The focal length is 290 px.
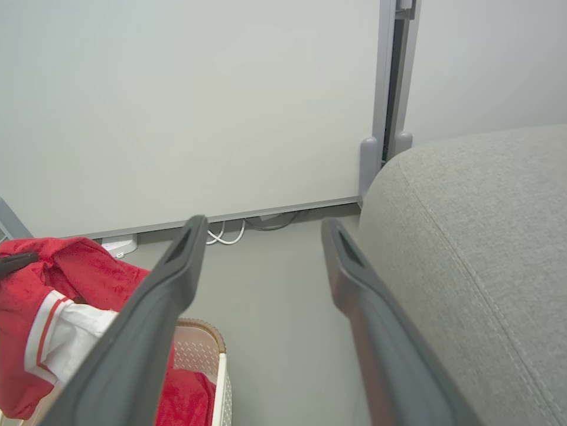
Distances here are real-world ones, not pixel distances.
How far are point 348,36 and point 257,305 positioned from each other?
1.872 ft

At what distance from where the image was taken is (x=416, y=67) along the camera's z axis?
0.587 metres

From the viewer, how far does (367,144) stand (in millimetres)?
675

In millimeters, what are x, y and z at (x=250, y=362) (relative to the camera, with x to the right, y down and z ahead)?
(-62, 279, 532)

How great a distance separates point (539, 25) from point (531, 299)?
2.085 feet

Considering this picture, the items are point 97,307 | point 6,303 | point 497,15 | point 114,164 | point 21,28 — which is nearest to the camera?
point 6,303

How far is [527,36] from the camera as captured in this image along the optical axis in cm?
56.0

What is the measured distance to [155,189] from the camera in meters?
0.699

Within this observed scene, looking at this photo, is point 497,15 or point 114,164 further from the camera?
point 114,164

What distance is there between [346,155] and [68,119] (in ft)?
2.044

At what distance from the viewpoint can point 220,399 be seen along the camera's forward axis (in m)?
0.330

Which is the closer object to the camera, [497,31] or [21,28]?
[21,28]

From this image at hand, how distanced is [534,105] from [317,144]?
0.494 metres

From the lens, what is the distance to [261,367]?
1.721 feet

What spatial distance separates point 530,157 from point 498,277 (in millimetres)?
177

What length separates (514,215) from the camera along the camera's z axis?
25.8 cm

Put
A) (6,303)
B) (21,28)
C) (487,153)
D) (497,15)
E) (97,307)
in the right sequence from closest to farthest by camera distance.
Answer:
(6,303) → (97,307) → (487,153) → (21,28) → (497,15)

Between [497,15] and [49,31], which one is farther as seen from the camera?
[497,15]

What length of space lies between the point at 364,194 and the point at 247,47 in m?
0.445

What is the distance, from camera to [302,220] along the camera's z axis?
0.846 m

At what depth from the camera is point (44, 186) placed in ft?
2.178

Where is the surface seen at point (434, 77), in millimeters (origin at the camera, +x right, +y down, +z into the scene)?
(311, -281, 601)

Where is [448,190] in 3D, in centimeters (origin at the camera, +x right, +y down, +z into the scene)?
(17.5, -2.4, 31.3)
